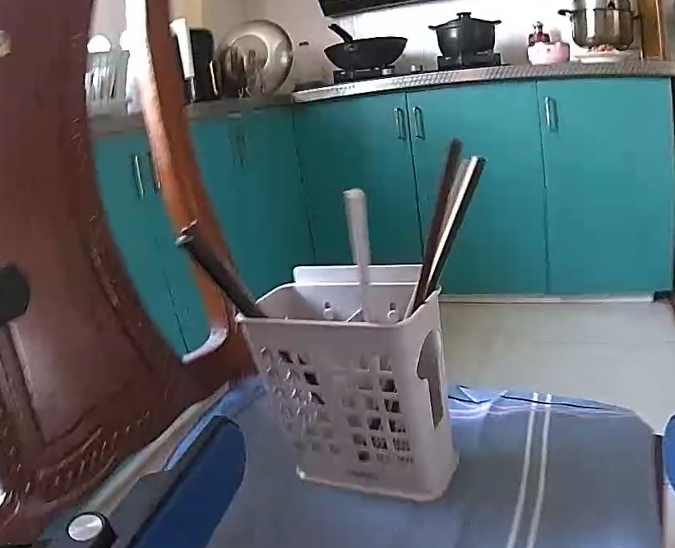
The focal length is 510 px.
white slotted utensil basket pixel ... (367, 399)
